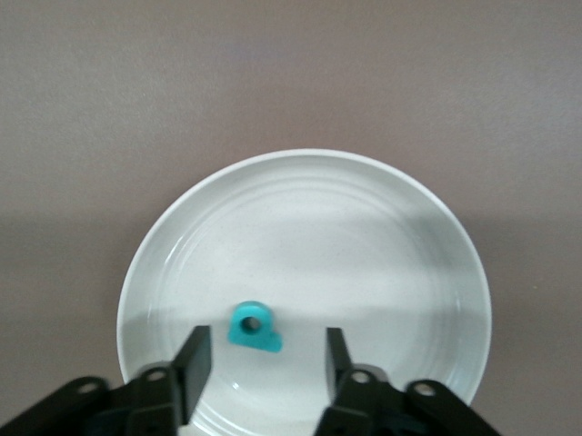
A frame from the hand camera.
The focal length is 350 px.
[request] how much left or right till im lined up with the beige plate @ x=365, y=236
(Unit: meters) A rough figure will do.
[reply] right: 0.05 meters
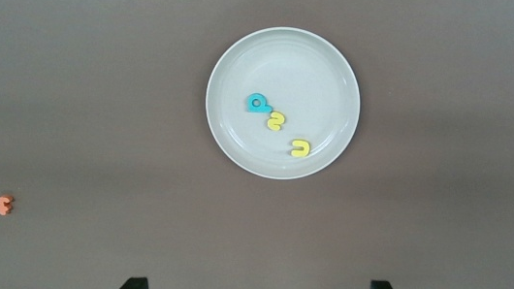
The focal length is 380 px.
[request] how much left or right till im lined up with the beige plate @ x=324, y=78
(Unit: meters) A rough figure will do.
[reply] right: 0.06 meters
